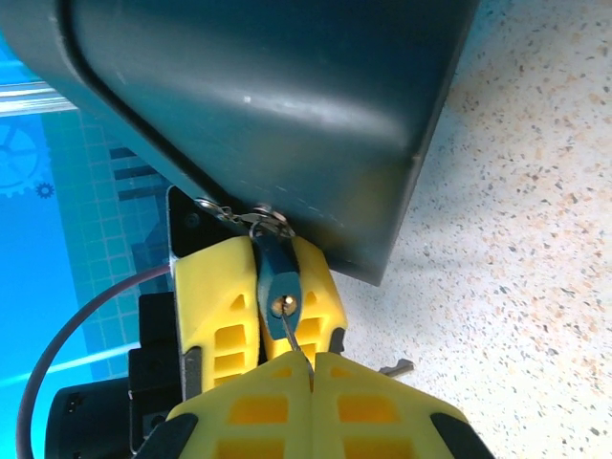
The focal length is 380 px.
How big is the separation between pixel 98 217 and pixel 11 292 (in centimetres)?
19.5

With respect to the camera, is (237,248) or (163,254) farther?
(163,254)

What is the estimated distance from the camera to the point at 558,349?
0.181 meters

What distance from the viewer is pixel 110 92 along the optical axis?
0.073 m

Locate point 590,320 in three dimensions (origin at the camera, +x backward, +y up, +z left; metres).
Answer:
(-0.162, -0.038, -0.124)

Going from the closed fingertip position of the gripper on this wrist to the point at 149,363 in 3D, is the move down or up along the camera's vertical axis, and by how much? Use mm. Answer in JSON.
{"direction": "down", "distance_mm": 24}

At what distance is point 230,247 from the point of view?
0.400ft

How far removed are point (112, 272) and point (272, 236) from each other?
27.76 inches

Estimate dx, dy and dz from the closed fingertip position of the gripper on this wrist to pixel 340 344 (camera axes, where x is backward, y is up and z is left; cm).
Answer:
(-5.1, -0.8, -1.2)

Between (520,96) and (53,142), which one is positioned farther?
(53,142)

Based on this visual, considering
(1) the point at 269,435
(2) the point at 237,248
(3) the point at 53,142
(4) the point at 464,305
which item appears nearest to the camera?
(1) the point at 269,435

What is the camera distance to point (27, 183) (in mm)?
698

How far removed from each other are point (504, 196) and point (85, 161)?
76.7 cm

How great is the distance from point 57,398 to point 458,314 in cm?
25.2

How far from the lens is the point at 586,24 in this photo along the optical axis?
0.140m

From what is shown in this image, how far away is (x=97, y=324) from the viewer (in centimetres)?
70.0

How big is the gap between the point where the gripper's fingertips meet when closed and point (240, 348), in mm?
42

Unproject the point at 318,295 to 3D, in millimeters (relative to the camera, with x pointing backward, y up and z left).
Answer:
(-128, -21, -4)

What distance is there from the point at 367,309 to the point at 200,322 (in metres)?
0.313

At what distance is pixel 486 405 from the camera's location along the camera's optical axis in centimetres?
24.4

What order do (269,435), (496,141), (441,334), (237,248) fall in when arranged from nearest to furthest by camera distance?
1. (269,435)
2. (237,248)
3. (496,141)
4. (441,334)

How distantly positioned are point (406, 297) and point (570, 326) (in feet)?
0.500

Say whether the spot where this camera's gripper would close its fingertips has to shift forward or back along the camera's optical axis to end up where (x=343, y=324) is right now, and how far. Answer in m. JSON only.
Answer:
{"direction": "forward", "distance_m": 0.045}

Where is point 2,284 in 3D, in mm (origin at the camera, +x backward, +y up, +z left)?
(-669, -92, 551)

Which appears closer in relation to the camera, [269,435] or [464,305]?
[269,435]

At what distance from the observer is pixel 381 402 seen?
0.071 metres

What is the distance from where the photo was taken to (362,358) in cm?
45.5
